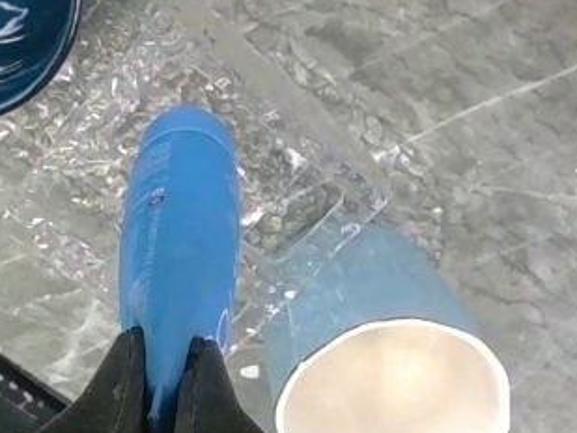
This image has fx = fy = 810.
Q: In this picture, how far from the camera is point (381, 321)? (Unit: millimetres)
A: 269
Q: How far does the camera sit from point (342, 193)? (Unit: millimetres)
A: 372
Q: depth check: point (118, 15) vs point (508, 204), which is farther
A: point (508, 204)
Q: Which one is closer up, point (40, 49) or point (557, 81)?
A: point (40, 49)
